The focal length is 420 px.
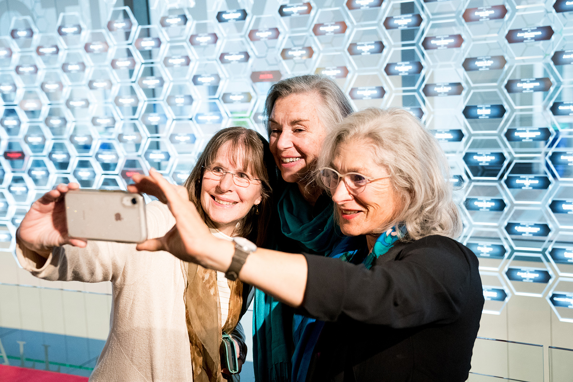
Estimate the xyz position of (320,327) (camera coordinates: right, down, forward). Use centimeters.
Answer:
(9, 36, 109)

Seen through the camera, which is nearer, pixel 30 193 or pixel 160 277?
pixel 160 277

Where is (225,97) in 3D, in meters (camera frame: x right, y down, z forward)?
(-0.40, -0.61, 2.75)

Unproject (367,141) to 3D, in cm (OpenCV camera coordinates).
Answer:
(19, -11, 96)

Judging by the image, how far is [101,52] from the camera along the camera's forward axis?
3021 mm

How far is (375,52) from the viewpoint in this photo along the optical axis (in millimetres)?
2393

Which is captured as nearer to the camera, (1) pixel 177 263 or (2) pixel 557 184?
(1) pixel 177 263

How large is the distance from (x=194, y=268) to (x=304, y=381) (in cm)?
44

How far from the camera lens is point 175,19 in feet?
9.18

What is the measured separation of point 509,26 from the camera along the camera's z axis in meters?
2.12

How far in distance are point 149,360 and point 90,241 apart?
36cm

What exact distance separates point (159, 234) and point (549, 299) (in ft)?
6.95

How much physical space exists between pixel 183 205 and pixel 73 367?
2.00 metres

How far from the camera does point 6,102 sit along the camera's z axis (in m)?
3.33

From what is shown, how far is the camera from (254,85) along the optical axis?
268 cm

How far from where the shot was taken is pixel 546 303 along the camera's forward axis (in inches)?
88.4

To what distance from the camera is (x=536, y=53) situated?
2102mm

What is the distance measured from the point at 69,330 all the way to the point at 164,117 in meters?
1.48

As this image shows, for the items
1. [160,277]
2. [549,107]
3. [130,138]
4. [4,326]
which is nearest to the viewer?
[160,277]

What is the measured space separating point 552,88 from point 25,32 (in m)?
3.59

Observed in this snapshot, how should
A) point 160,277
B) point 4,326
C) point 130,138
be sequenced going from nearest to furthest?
1. point 160,277
2. point 4,326
3. point 130,138

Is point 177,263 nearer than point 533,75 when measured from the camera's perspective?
Yes

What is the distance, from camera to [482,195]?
2.29 metres
